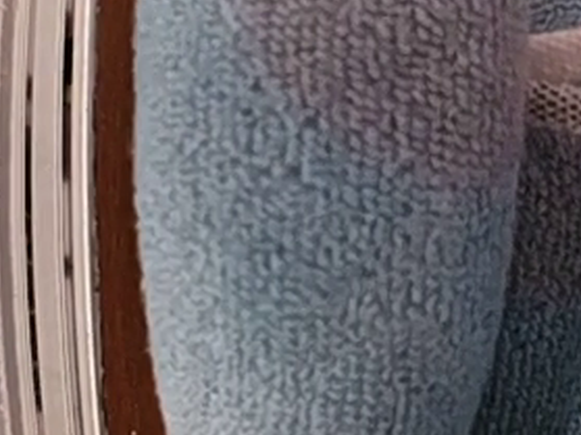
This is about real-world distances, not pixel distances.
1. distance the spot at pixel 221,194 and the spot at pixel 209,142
The actual distance between the spot at pixel 221,194 and the spot at pixel 209,142 is close to 0.5 centimetres.
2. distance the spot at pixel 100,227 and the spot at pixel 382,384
The actual distance between the spot at pixel 100,227 and the spot at pixel 382,384 is close to 13.3 centimetres.
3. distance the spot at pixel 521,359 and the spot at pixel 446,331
The actual distance between the spot at pixel 521,359 and the spot at pixel 446,331 is close to 1.6 centimetres.
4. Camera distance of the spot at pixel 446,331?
Relative to the camera, the spot at pixel 446,331 sits at a depth of 6.8 centimetres.
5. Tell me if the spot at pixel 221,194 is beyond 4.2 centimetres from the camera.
Yes.
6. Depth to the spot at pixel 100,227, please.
The camera sees the spot at pixel 100,227 at a depth of 18.5 centimetres.
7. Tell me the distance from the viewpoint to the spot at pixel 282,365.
By my estimate, the spot at pixel 282,365 is 6.7 centimetres from the camera.
